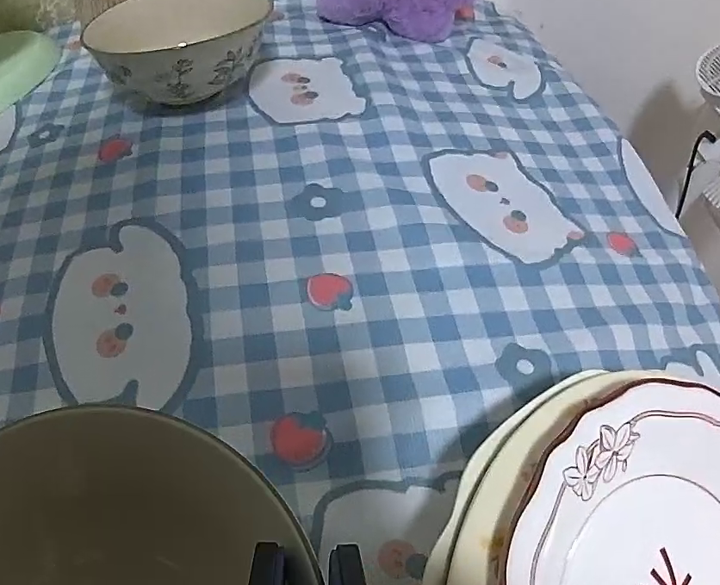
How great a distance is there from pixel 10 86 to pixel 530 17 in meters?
0.553

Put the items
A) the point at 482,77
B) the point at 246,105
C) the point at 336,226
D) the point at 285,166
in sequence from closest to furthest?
the point at 336,226 → the point at 285,166 → the point at 246,105 → the point at 482,77

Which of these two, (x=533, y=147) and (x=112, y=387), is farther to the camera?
(x=533, y=147)

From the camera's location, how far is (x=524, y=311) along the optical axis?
0.268 m

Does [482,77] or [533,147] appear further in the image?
[482,77]

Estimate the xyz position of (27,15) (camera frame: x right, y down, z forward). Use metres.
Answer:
(-0.329, -0.325, 0.431)

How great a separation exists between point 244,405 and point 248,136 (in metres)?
0.191

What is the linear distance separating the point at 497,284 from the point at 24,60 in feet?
1.412

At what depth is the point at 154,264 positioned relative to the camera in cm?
26.3

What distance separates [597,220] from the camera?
324 millimetres

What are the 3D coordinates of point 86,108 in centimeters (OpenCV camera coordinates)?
(-19.9, -15.2, 35.2)

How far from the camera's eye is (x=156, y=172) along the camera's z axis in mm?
306

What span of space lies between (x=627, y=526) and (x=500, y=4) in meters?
0.564

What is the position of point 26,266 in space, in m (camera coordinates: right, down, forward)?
(-0.184, -0.025, 0.257)

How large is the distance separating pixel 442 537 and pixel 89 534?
0.114m

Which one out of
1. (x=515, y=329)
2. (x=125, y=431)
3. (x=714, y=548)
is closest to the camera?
(x=125, y=431)

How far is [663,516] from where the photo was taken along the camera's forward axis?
181 millimetres

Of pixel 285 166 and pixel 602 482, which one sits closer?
pixel 602 482

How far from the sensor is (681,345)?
0.272m

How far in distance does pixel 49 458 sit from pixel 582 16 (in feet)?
2.308

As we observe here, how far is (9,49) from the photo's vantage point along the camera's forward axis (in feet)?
1.278

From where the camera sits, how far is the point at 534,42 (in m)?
0.477

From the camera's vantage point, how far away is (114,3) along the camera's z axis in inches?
15.68
